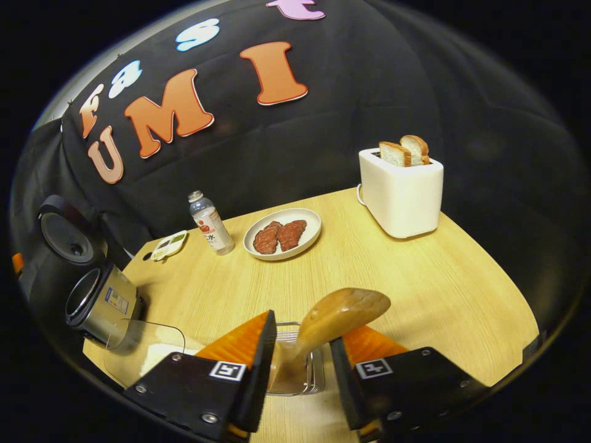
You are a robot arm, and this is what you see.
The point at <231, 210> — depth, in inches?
28.6 inches
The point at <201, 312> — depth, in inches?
12.9 inches
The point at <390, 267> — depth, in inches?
12.2 inches
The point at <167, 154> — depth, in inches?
22.9 inches
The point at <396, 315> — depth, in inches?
8.8 inches
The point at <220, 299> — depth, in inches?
14.0 inches
